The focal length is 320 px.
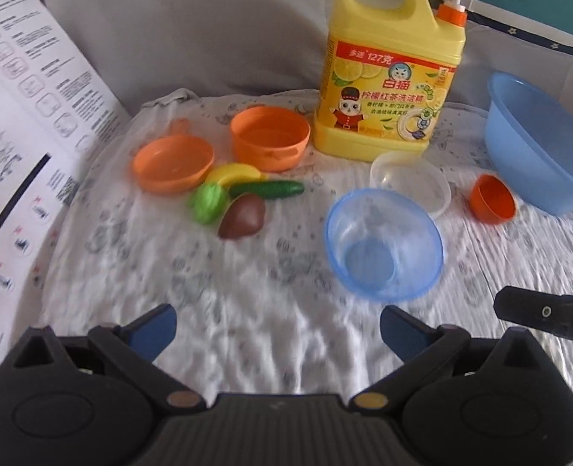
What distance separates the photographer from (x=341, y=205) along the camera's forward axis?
0.265 meters

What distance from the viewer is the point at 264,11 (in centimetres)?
37.6

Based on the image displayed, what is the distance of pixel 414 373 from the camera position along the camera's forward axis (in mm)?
71

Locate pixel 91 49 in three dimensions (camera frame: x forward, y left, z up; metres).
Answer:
(0.406, 0.333, 0.316)

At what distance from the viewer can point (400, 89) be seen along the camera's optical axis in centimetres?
30.4

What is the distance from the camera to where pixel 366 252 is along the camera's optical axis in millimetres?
295

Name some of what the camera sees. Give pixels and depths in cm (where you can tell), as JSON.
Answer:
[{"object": "banana", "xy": [233, 174], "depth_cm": 31.8}, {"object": "orange plate", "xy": [173, 163], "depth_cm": 34.5}, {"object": "white printed cloth", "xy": [256, 298], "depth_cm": 25.8}, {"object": "cucumber", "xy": [267, 189], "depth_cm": 31.9}, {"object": "big blue basin", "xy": [549, 143]}]

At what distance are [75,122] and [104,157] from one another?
82mm

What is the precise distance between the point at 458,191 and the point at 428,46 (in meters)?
0.185

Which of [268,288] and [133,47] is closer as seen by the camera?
[268,288]

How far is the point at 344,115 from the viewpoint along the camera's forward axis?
1.110 feet

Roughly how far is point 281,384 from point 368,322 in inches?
3.44

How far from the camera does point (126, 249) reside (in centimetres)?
27.7

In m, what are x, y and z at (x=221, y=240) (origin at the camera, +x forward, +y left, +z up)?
(0.290, 0.059, -0.007)

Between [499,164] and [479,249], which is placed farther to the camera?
[499,164]

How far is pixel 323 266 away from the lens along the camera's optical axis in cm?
28.1

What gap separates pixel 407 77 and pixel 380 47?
1.79 inches

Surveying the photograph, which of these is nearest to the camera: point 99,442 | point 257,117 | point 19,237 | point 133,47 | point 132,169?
point 99,442
